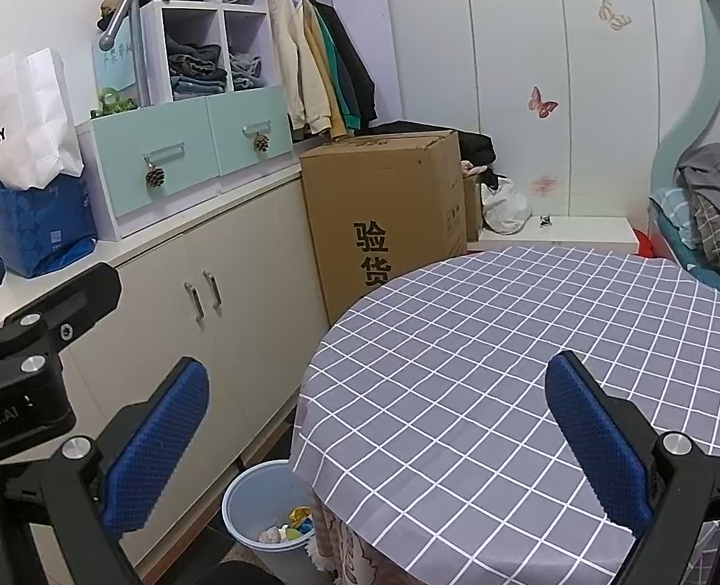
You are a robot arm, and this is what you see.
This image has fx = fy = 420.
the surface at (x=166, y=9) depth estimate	34.2 in
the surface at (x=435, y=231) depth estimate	48.0 in
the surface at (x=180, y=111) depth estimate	38.3 in
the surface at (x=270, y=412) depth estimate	52.0 in
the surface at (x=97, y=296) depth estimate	5.1 in
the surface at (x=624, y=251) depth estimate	52.9 in
